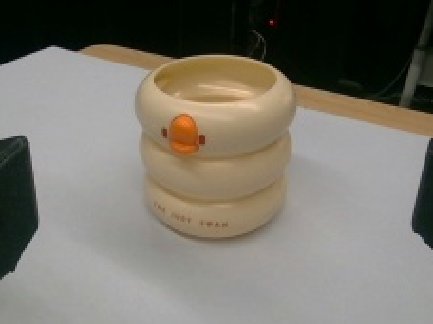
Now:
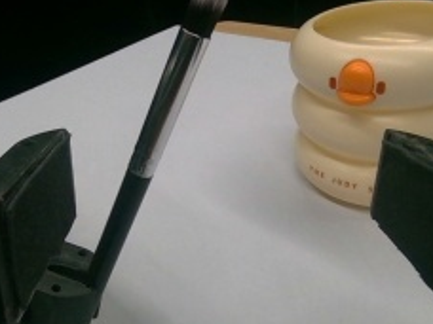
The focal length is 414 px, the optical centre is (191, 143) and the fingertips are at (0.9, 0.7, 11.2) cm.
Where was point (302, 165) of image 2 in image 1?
[149, 200]
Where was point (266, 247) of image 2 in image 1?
[110, 279]
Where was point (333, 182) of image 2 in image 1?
[172, 216]
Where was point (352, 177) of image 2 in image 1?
[188, 212]
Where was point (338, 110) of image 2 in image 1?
[174, 156]
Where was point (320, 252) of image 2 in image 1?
[157, 282]
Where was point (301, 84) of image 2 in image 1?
[144, 130]
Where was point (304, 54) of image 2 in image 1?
[145, 104]
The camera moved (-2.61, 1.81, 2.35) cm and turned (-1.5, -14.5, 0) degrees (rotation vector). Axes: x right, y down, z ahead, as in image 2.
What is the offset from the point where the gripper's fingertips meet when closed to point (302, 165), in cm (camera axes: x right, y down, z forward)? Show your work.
In image 1: (149, 200)
Lens distortion: small
Corrected for the turn = (149, 200) rotated by (1.5, 14.5, 0) degrees = (254, 189)
Disparity in x = 254 - 302 = -48 px
Pixels from centre = 254 - 191 = 63 px
Depth = (focal length * move right - pixels from centre * move ahead) / disparity = (414 * (-2.61) - 63 * 2.35) / (-48) = (-1080.54 - 148.05) / (-48) = -1228.59 / (-48) = 25.6 cm
Right of the camera = (x - centre x) * depth / focal length = (302 - 191) * 25.6 / 414 = 6.9 cm
Down from the camera = (y - centre y) * depth / focal length = (165 - 143) * 25.6 / 414 = 1.4 cm
From the fingertips = (right, down, depth) - fingertips = (6.9, 1.4, 25.6) - (0.9, 0.7, 11.2) = (6.0, 0.7, 14.4) cm
Would the fingertips close on that exact spot? no
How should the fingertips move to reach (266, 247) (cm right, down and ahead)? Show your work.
In image 1: (110, 279)
Lens distortion: small
Corrected for the turn = (110, 279) rotated by (1.5, 14.5, 0) degrees = (216, 265)
Disparity in x = 216 - 266 = -50 px
Pixels from centre = 216 - 191 = 25 px
Depth = (focal length * move right - pixels from centre * move ahead) / disparity = (414 * (-2.61) - 25 * 2.35) / (-50) = (-1080.54 - 58.75) / (-50) = -1139.29 / (-50) = 22.8 cm
Right of the camera = (x - centre x) * depth / focal length = (266 - 191) * 22.8 / 414 = 4.1 cm
Down from the camera = (y - centre y) * depth / focal length = (247 - 143) * 22.8 / 414 = 5.7 cm
From the fingertips = (right, down, depth) - fingertips = (4.1, 5.7, 22.8) - (0.9, 0.7, 11.2) = (3.2, 5.0, 11.6) cm
Would the fingertips close on that exact spot? no
